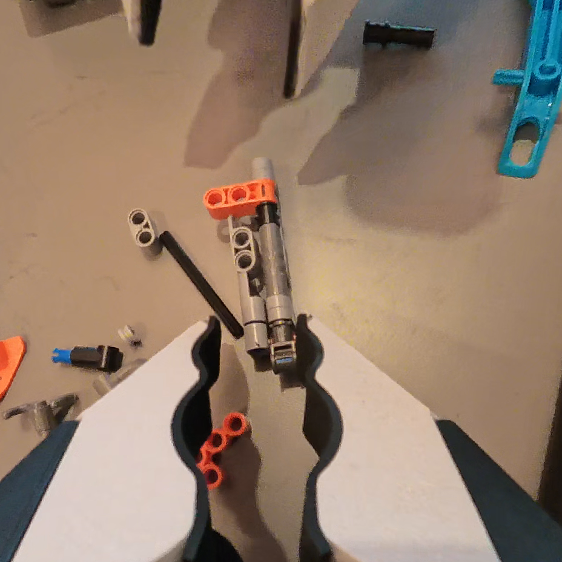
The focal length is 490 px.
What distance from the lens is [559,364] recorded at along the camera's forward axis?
14.7 centimetres

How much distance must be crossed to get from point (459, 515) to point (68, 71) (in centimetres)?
22.0

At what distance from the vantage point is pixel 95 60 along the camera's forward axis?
0.215 meters

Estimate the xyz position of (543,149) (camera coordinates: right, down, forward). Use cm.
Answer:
(8.2, -3.8, 16.8)

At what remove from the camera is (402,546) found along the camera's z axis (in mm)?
65

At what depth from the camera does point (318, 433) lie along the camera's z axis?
0.101 m

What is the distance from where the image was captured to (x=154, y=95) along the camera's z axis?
205 mm

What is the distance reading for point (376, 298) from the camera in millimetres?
163

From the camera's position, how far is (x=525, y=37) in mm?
189

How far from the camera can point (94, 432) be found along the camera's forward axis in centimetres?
8.5

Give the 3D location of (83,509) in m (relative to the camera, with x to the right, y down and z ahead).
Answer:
(-0.031, 0.035, 0.069)

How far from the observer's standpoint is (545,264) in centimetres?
15.9

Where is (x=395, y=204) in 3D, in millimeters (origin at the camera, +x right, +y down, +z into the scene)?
(38, -23, 174)
